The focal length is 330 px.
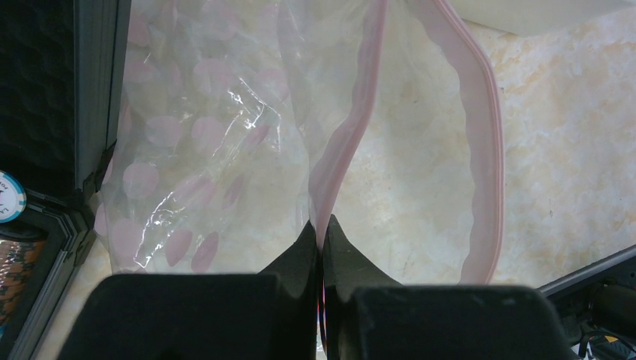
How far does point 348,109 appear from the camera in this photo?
1.070ft

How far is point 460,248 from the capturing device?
36.9 cm

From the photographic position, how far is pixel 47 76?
7.50 inches

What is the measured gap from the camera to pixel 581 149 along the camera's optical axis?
0.39 meters

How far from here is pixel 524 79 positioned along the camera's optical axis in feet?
1.20

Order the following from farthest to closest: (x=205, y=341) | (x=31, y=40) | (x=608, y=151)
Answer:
(x=608, y=151) → (x=31, y=40) → (x=205, y=341)

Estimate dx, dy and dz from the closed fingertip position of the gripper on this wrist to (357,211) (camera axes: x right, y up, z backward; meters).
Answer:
(0.036, -0.014, -0.191)

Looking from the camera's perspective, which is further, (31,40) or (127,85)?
(127,85)

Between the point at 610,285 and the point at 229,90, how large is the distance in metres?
0.50

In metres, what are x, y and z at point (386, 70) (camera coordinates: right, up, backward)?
(0.065, 0.113, -0.332)

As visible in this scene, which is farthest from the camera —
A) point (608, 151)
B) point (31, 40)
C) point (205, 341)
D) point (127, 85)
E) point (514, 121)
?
point (608, 151)

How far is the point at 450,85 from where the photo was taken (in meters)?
0.35

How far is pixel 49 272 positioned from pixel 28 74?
0.14 meters

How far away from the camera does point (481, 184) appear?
1.207 feet

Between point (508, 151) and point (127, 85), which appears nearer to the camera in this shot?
point (127, 85)

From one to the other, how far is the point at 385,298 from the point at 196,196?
0.977 feet

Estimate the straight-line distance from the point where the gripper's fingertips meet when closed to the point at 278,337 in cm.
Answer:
11.4

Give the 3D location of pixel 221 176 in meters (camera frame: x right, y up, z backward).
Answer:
(-0.096, 0.003, -0.307)

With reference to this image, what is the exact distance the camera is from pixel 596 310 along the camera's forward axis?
390 millimetres

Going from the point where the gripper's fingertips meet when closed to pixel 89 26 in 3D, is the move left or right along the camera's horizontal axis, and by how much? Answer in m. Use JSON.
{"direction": "left", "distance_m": 0.112}

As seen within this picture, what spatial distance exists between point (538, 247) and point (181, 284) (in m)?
0.46

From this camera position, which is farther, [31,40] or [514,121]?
[514,121]

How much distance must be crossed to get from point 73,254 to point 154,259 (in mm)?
64

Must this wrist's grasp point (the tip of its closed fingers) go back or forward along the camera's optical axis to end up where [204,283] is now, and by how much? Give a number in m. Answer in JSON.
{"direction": "back", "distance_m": 0.115}

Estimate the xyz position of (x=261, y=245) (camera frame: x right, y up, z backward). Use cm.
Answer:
(-6.2, -6.5, -32.2)

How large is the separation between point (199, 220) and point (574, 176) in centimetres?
43.6

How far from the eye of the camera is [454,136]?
355 mm
